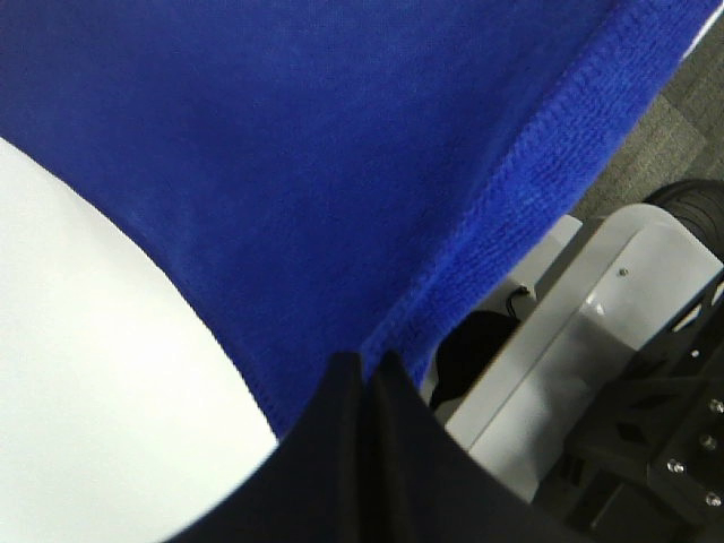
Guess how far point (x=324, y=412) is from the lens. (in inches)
3.6 in
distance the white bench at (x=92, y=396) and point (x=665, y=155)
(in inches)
51.0 in
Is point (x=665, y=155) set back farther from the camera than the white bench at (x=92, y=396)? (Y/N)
Y
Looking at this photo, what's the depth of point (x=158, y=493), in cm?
34.3 cm
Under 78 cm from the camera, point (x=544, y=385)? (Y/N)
Y
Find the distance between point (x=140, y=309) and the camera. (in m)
0.340 m
